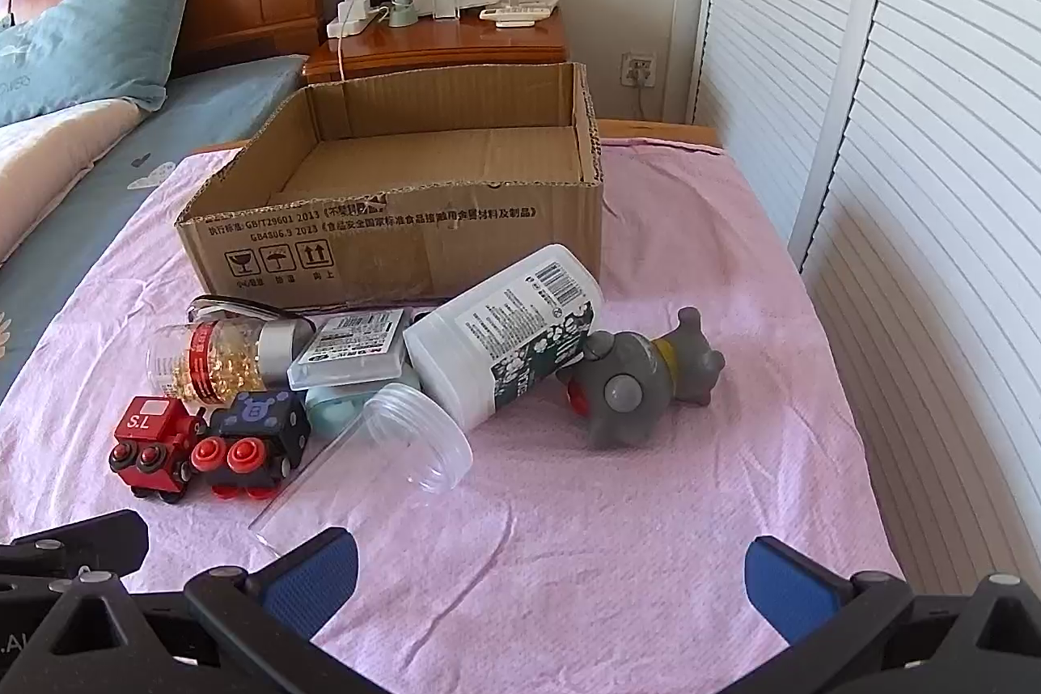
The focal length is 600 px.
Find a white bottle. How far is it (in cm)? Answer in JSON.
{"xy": [476, 352], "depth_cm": 24.2}
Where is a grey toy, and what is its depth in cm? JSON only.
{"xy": [629, 378], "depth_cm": 26.8}
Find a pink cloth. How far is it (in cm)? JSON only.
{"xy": [571, 571], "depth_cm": 24.3}
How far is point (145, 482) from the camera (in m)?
0.249
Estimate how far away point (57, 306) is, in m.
0.494
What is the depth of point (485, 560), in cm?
24.6
